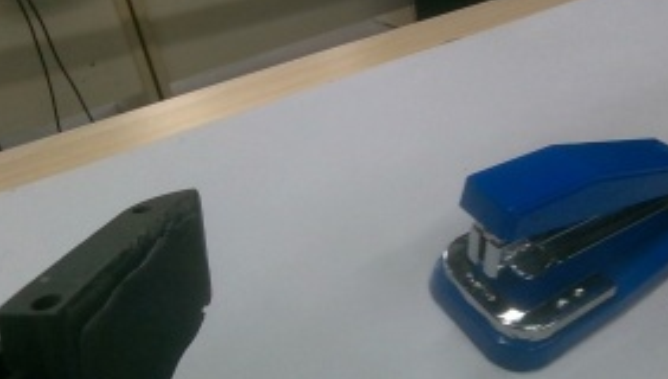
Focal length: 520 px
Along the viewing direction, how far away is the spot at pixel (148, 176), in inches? approx. 11.6 in
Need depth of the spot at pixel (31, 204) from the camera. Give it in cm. approx. 28.4 cm
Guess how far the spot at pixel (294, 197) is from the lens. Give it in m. approx. 0.265 m
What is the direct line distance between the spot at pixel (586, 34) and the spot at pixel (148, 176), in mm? approx. 341 mm
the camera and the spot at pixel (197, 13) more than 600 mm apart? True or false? true
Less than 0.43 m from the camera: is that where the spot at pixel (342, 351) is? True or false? true
